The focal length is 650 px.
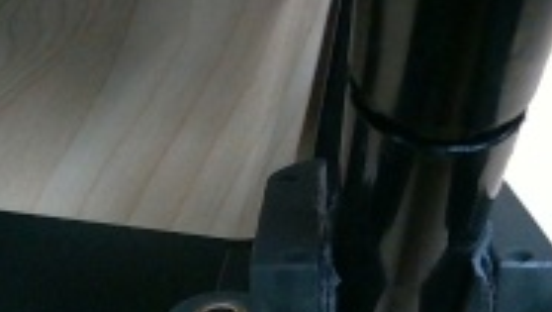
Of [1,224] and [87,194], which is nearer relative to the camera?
[1,224]

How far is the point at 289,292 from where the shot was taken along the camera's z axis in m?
0.078

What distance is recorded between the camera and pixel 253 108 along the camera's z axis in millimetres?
169

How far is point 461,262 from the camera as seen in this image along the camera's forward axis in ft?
0.256

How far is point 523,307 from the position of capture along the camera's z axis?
0.077m

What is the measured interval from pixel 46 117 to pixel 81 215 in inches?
1.33

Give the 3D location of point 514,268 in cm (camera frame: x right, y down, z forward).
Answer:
(2.9, 1.4, 7.6)

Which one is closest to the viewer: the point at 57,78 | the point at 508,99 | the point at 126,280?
the point at 508,99

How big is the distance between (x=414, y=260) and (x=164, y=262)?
5.3cm

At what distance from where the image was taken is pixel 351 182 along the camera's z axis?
76mm

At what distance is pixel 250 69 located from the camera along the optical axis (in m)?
0.179

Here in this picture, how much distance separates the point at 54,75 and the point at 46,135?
22mm

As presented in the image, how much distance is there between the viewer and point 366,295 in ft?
0.267

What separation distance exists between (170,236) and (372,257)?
5.1 centimetres

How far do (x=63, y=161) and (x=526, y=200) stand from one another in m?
0.109

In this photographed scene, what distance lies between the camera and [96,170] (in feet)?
0.509

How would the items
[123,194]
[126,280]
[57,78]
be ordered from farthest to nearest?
[57,78]
[123,194]
[126,280]

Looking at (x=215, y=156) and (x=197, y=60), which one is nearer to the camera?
(x=215, y=156)

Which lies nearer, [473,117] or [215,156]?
[473,117]

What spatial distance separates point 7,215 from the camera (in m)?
0.124

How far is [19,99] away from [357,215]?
12.3 cm

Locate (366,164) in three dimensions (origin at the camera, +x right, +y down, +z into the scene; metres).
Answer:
(0.010, 0.001, 0.072)

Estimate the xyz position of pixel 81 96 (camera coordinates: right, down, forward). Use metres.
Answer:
(-0.049, -0.014, 0.173)
